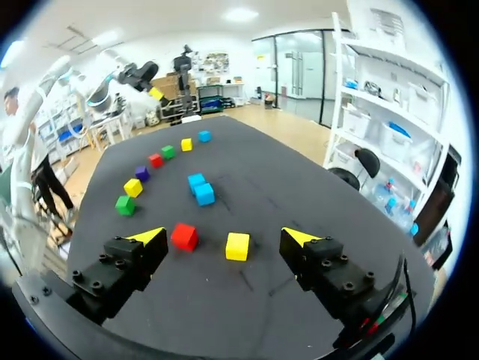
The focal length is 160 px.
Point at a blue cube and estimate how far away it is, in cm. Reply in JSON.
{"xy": [203, 191], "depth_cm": 29.6}
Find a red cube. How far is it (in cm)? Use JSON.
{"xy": [183, 236], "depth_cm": 21.3}
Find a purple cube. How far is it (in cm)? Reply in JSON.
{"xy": [142, 174], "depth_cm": 36.6}
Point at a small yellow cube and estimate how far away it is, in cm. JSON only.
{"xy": [187, 142], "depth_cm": 49.6}
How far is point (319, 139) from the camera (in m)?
2.402
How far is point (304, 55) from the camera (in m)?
2.602
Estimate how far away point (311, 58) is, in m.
2.507
